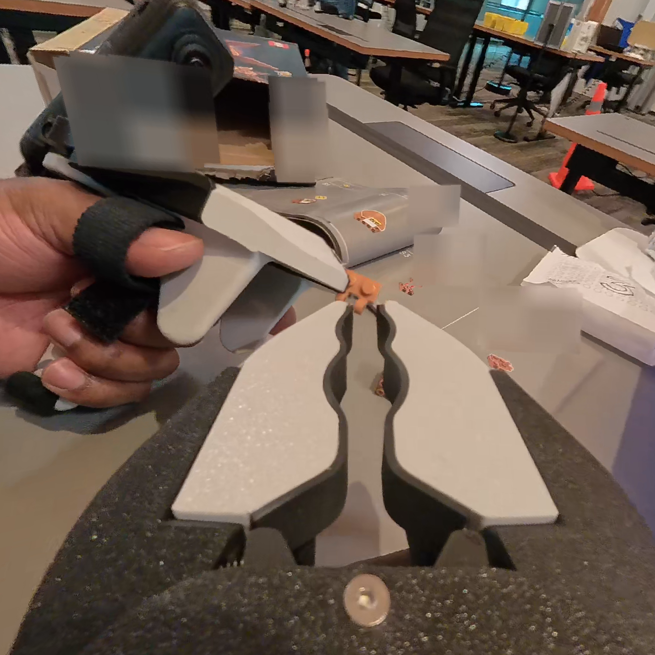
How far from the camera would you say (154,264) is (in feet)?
0.461

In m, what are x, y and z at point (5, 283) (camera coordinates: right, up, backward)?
(-0.124, 0.016, -0.166)

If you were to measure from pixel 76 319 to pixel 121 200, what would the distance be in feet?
0.187

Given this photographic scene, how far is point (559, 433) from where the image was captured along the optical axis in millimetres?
74

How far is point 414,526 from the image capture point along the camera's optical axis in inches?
2.80

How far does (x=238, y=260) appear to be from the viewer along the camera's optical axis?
5.70 inches

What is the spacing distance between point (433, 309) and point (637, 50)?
6.367 metres

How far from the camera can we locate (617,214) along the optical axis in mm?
2706

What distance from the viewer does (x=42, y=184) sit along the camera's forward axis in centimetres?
15.6

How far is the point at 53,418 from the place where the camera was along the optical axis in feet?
0.682

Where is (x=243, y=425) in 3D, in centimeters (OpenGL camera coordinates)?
(-1.6, -2.0, -8.1)

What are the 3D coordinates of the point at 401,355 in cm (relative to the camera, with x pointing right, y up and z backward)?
(2.0, -0.8, -9.9)

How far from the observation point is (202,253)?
14.9cm

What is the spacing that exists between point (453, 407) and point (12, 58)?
7.605ft

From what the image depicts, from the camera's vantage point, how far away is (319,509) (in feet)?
0.233
